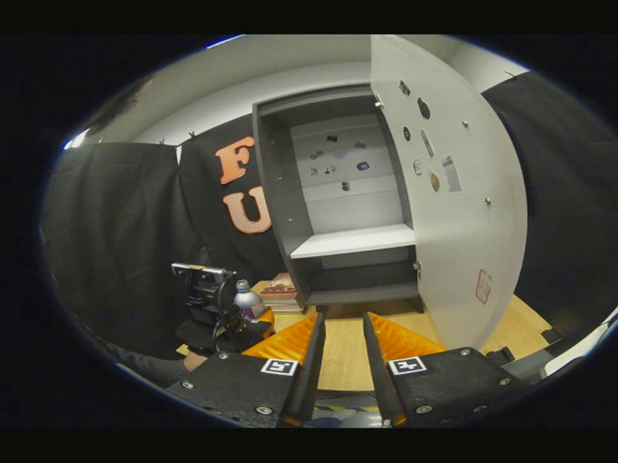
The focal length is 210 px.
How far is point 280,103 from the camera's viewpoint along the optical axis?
0.56 metres

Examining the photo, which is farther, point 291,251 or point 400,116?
point 291,251

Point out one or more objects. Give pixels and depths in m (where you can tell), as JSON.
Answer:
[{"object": "door", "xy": [463, 212], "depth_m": 0.227}, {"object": "cabinet", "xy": [346, 193], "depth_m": 0.930}, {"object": "bottle", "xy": [243, 299]}]

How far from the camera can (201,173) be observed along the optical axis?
121.9cm

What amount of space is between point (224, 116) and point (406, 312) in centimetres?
178.9

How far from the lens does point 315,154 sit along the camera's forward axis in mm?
908

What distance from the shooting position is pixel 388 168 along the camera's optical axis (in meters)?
0.85

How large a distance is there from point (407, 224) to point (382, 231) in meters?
0.14

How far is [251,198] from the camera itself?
1.18 metres

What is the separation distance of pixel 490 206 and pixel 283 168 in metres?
0.71

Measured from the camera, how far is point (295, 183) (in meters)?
0.87

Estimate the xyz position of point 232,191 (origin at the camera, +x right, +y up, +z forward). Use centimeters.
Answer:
(-48.5, 28.4, 120.0)

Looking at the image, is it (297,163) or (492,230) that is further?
(297,163)

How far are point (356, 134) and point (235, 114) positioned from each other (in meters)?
0.99

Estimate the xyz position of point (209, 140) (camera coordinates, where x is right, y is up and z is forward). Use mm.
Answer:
(-741, 729, 1202)

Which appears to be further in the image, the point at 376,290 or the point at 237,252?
the point at 237,252

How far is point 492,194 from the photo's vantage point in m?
0.15

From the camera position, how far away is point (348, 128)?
2.749 ft
